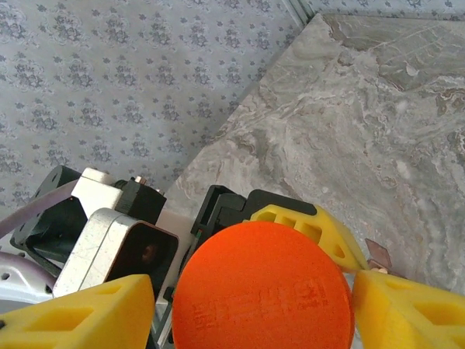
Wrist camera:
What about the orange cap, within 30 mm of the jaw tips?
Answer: Yes
